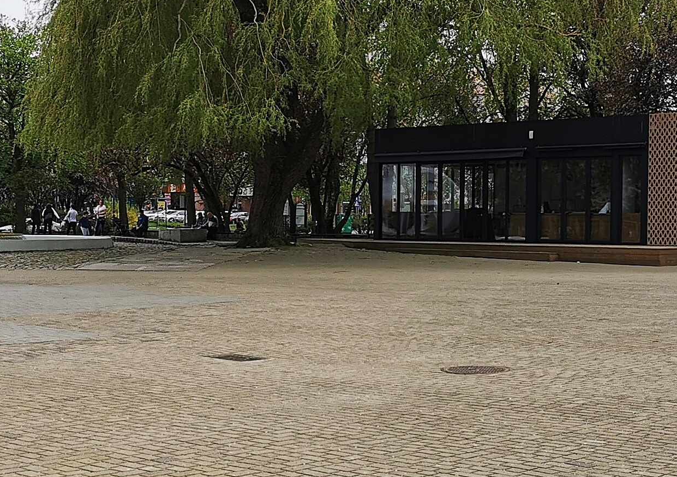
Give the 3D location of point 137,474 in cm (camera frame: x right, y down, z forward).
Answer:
(-118, 138, 724)

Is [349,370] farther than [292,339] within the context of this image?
No

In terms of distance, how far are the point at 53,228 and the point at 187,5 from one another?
116ft

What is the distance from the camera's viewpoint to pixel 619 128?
33791 millimetres

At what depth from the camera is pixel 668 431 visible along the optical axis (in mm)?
8852

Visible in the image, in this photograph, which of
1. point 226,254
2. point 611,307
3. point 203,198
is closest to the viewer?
point 611,307

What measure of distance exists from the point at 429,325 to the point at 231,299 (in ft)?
15.7

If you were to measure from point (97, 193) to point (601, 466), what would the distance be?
59.9 meters

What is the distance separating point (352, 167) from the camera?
64010 millimetres

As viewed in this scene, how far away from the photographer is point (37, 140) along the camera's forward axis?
3060cm

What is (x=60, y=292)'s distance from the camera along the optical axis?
821 inches

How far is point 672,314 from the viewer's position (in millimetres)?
17413

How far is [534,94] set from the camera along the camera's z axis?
4040 centimetres

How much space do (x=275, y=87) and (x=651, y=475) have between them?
2010 centimetres

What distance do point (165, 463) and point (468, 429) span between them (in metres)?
2.36

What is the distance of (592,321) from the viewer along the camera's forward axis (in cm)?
1653

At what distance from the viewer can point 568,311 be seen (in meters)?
18.0

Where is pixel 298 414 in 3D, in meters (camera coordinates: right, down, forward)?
(-0.31, 1.32, 9.34)

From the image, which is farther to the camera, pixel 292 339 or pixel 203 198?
pixel 203 198

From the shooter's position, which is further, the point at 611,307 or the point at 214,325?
the point at 611,307

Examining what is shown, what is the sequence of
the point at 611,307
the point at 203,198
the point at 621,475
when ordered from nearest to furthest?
the point at 621,475 → the point at 611,307 → the point at 203,198

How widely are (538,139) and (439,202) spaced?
4.22 metres

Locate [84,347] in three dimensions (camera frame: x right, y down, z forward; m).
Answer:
(-2.72, 1.18, 13.08)
